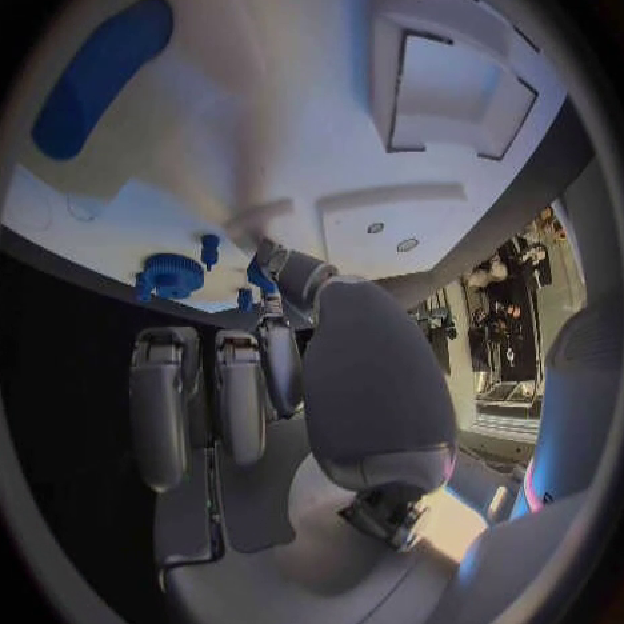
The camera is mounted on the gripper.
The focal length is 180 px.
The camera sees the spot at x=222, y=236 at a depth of 0.126m.
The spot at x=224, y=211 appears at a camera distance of 0.104m.
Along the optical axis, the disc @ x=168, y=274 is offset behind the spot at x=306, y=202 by 0.025m.
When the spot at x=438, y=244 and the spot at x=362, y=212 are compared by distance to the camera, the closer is the spot at x=362, y=212.
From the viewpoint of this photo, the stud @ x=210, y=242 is 0.120m away.
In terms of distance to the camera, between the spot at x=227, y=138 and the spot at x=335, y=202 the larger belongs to the spot at x=335, y=202.
